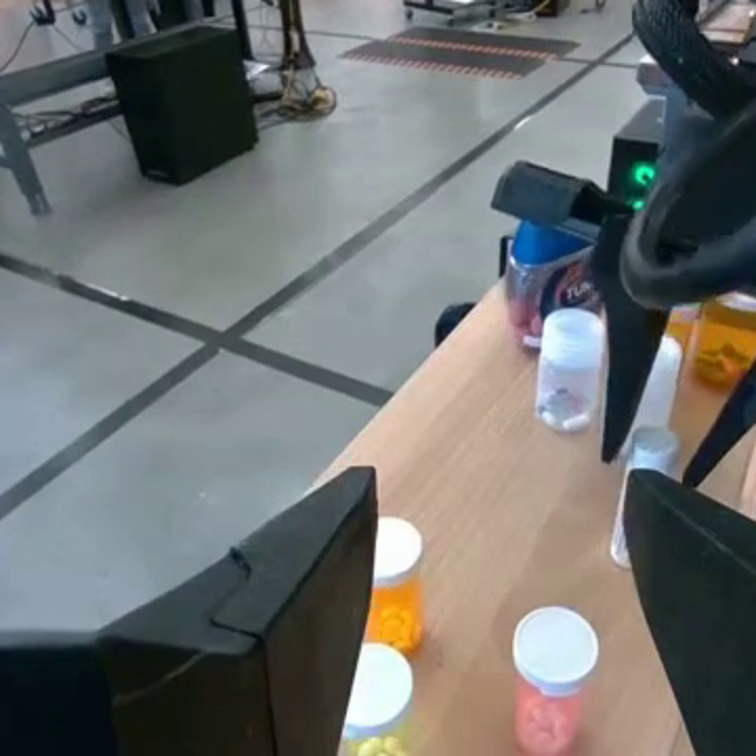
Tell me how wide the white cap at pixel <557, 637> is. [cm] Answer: 2.6 cm
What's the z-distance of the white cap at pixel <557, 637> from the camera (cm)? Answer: 21.3 cm
